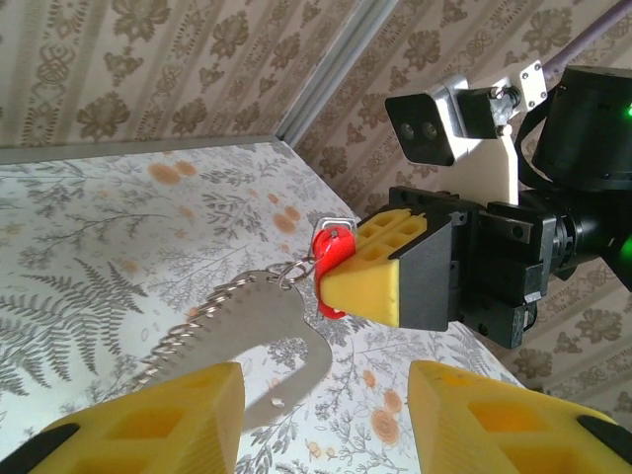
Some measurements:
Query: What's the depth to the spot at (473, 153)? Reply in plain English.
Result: Along the camera's viewing axis, the spot at (473, 153) is 20.2 centimetres out.
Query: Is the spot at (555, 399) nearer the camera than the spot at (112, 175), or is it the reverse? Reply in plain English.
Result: In the comparison between the spot at (555, 399) and the spot at (112, 175), the closer to the camera is the spot at (555, 399).
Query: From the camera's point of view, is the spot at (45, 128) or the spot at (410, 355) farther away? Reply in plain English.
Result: Looking at the spot at (410, 355) and the spot at (45, 128), the one further back is the spot at (410, 355).
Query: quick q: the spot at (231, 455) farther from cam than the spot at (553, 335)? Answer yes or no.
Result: no
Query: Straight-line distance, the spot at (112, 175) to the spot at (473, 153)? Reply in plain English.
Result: A string stretched from the spot at (112, 175) to the spot at (473, 153) would measure 39.8 centimetres.
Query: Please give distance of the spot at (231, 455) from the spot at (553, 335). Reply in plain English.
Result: distance from the spot at (231, 455) to the spot at (553, 335) is roughly 77.8 centimetres
